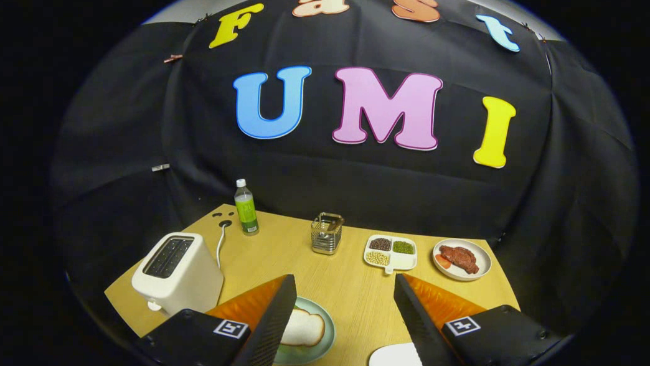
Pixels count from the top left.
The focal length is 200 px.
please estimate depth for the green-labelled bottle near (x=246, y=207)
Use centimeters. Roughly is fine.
~62 cm

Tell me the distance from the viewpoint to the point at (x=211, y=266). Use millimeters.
~358 mm

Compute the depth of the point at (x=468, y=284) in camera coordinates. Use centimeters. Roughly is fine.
~37 cm

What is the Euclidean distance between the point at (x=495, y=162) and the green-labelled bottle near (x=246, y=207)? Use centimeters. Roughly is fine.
~88 cm

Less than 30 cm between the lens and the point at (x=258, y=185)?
no

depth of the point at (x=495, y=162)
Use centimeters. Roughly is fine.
~54 cm

